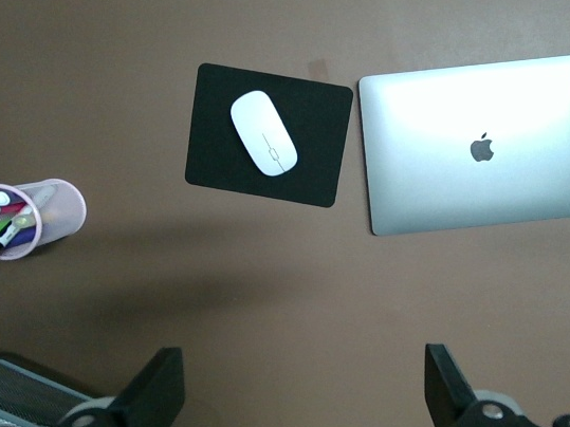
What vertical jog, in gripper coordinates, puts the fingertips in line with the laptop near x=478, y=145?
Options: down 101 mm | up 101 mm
up 101 mm
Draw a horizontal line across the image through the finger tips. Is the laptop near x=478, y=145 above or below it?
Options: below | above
above
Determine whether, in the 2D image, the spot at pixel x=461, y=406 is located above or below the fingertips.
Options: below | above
below
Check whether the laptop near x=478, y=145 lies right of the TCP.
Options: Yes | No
Yes
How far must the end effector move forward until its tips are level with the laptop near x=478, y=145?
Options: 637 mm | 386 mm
386 mm
